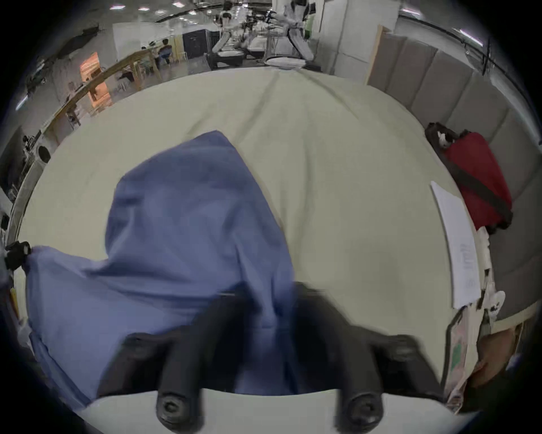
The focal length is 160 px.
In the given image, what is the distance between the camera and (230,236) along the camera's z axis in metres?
0.103

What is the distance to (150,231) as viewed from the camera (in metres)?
0.099

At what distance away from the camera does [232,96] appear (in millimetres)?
270

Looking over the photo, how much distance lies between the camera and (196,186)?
0.379ft

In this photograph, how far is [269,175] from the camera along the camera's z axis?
0.537 feet

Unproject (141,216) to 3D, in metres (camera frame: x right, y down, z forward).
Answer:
(-0.106, -0.001, 0.103)

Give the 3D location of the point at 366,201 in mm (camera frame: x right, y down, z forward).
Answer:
(105, -17, 156)

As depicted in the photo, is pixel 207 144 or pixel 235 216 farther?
pixel 207 144

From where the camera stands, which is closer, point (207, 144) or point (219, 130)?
point (207, 144)

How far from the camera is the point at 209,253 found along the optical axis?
0.096 m

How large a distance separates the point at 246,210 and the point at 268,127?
15.6 centimetres

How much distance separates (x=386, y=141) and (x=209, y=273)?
333 millimetres

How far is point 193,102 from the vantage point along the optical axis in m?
0.258

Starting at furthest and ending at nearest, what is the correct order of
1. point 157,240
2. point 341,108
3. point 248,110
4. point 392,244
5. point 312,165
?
1. point 341,108
2. point 248,110
3. point 312,165
4. point 392,244
5. point 157,240

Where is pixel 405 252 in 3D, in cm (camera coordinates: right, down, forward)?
(14.4, 3.8, 13.0)

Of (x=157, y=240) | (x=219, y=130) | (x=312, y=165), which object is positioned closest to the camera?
(x=157, y=240)

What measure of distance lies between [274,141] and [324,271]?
0.533ft

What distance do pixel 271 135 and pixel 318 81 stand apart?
16.23 inches

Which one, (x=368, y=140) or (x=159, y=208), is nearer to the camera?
(x=159, y=208)

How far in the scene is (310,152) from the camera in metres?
0.185

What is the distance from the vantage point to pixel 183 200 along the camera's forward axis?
0.360 feet

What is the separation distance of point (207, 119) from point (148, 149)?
0.343 feet

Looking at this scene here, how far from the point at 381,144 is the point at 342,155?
0.363 feet
